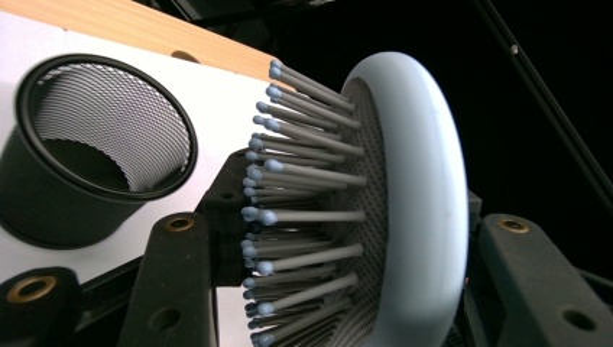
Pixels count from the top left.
1. Estimate, in the real 3D scene, the distance from point <16, 198> to point <392, 35>. Round it. Spell it out.
One hundred twenty-three centimetres
2. Estimate, in the real 3D scene, the distance from point <365, 113> to point <528, 262>. Round it. Spell it out.
Five centimetres
3. Estimate, in the real 3D scene, the distance from point <198, 288> to point <418, 80>. Round it. Spell it out.
Seven centimetres
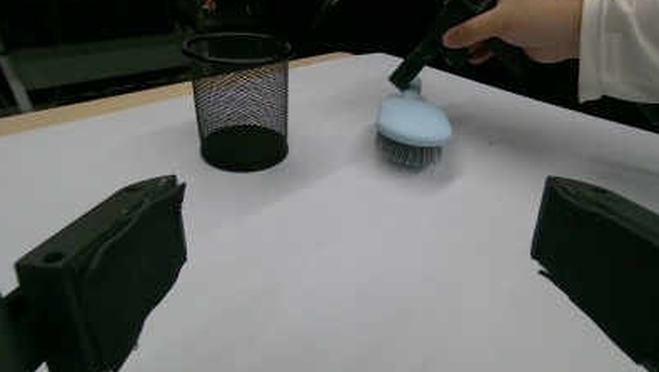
4. Estimate, in the real 3D scene, the distance from point <59, 167> to point <336, 109>. Round it. Spell it out.
Twenty-nine centimetres
5. Estimate, in the real 3D scene, the distance from point <186, 359> to point <244, 94>. Round it. Spell it out.
Nineteen centimetres
6. Estimate, in the real 3D scene, the distance from point <336, 212> to point <67, 189>. Round it. Spell it out.
Twenty-one centimetres
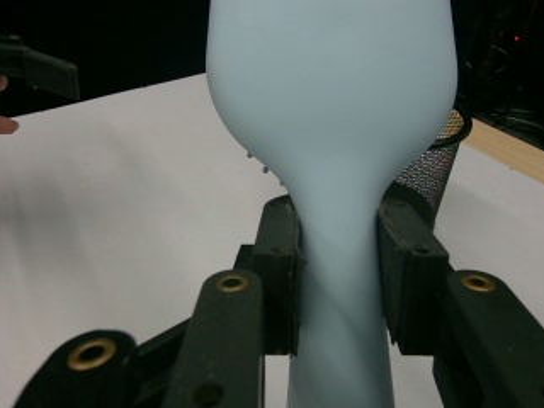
7. Estimate, in the real 3D scene, the distance from point <470, 46> to point <128, 191>. Round it. Spell it out.
One hundred seventy-three centimetres
8. Estimate, in the real 3D scene, the distance from point <102, 126> to point <378, 77>. Round it. Spell it out.
Forty-three centimetres
9. Estimate, in the real 3D scene, the distance from point <269, 194> to point <43, 245>. Round it. Spell it out.
Eighteen centimetres
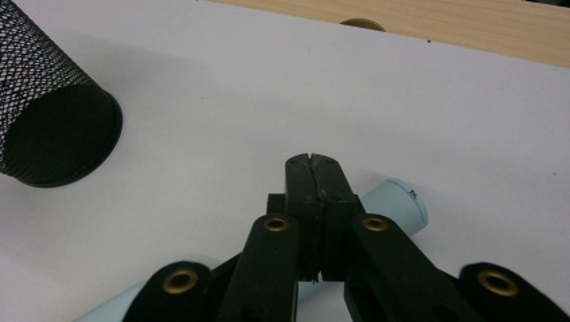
10. Estimate, in the real 3D scene, the distance from point <320, 62> to point <206, 195>. Round it. Spell it out.
Thirteen centimetres
11. Estimate, in the real 3D scene, the distance from point <172, 185> to point <421, 140>. Round it. Spell it out.
Sixteen centimetres
12. Estimate, in the real 3D scene, the distance from point <113, 85> to point <510, 228>. Round it. Spell it out.
Twenty-eight centimetres
